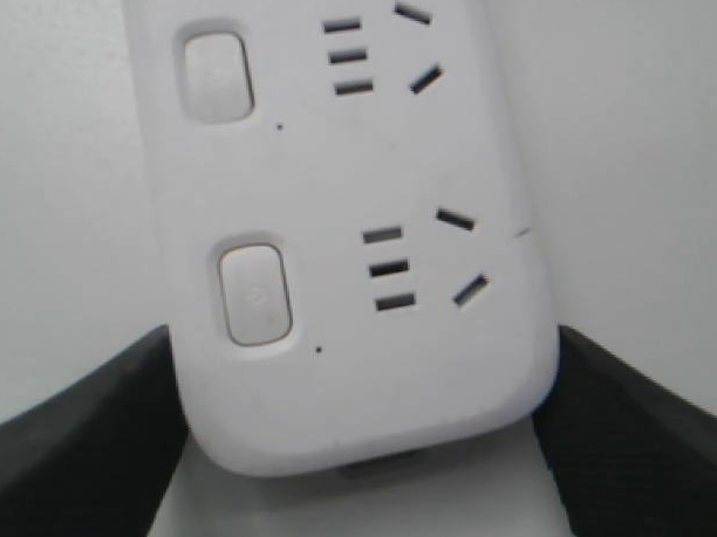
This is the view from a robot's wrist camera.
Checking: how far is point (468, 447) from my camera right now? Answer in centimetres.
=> I'd estimate 13.3 cm.
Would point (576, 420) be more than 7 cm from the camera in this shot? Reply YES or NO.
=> YES
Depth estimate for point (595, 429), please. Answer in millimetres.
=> Close to 98 mm.
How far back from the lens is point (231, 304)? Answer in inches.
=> Looks like 4.0 in.
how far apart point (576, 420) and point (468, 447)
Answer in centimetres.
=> That's roughly 3.5 cm.
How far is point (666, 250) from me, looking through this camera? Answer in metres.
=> Estimated at 0.144 m.
